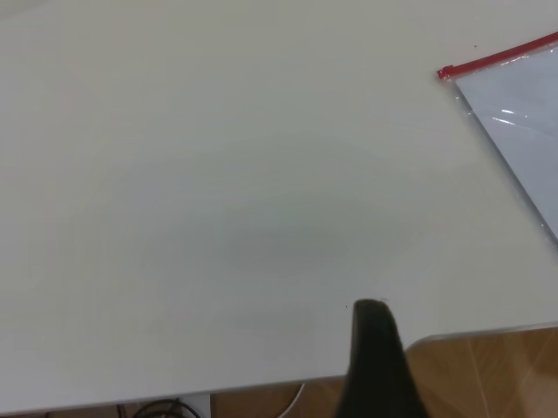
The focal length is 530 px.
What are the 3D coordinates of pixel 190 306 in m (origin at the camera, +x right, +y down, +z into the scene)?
(-0.085, 0.083, 0.480)

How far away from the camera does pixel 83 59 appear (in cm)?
60.7

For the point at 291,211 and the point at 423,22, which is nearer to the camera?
the point at 291,211

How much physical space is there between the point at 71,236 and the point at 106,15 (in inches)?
11.21

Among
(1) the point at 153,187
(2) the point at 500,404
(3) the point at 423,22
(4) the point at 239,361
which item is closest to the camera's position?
(4) the point at 239,361

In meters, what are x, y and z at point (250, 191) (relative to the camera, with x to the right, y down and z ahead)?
(-0.034, -0.024, 0.530)

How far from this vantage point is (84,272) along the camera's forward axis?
497mm

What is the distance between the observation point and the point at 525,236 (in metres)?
0.501

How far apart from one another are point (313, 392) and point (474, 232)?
0.829 metres

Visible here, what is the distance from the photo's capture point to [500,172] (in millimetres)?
532

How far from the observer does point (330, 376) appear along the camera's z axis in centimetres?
45.2

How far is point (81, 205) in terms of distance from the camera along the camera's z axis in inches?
20.76

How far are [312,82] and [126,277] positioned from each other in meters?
0.285

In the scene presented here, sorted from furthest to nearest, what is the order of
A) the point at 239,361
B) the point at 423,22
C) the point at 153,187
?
the point at 423,22 → the point at 153,187 → the point at 239,361

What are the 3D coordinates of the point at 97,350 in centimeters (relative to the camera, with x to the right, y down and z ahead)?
(-16.2, 11.7, 46.6)

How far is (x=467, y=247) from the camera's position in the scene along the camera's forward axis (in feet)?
1.634

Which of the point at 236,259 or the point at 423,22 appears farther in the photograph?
the point at 423,22

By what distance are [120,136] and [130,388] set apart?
0.257 metres

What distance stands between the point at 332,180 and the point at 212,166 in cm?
12.3

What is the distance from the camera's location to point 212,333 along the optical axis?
0.469 metres

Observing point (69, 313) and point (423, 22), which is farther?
point (423, 22)

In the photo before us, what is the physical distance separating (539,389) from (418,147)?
3.067 ft

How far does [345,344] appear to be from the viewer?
463 mm
